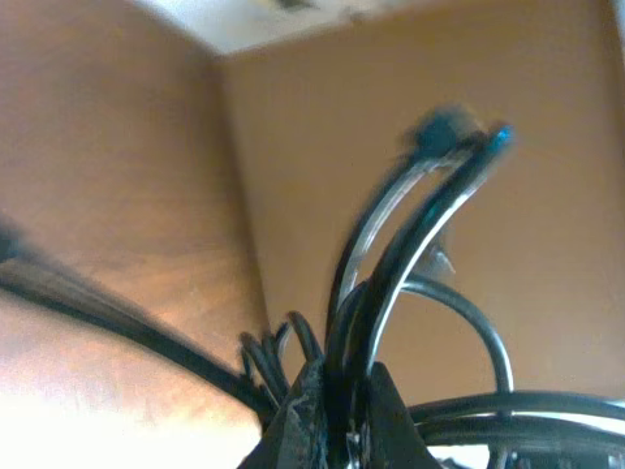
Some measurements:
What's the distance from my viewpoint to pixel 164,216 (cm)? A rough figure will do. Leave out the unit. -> 67
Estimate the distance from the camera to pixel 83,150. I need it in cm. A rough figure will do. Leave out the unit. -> 54
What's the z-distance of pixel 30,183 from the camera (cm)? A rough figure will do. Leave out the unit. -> 47
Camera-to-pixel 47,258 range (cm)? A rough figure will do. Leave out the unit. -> 47
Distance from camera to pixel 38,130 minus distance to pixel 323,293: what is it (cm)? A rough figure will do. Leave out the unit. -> -45
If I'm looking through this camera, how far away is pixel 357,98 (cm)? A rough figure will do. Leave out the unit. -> 90
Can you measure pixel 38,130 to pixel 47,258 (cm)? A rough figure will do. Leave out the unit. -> 14
